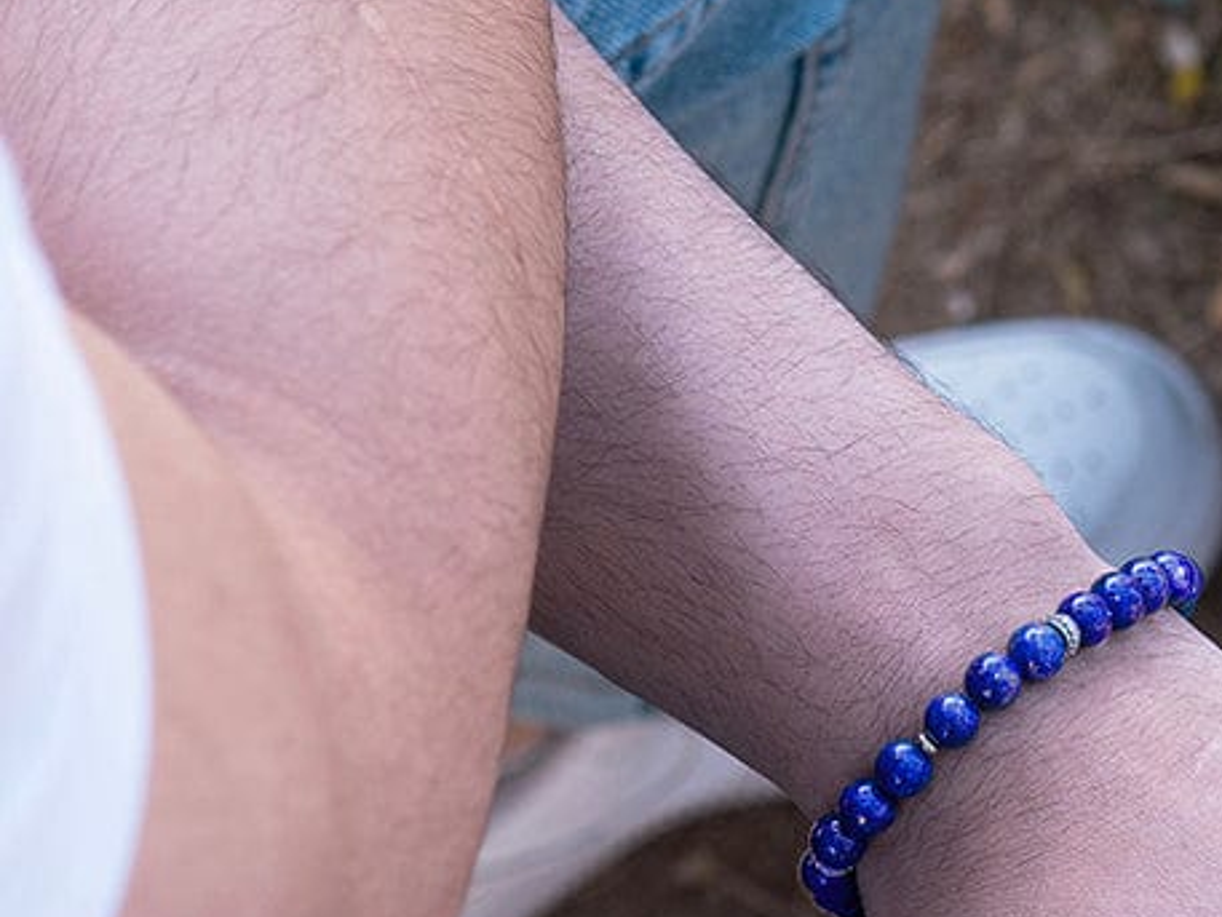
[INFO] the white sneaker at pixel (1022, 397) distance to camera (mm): 998
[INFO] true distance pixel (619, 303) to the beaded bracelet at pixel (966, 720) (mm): 90
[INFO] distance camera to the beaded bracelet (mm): 634
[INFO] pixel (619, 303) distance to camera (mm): 662
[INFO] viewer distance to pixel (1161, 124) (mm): 1123
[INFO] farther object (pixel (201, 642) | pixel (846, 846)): pixel (846, 846)
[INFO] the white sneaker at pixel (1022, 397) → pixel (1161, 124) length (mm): 154
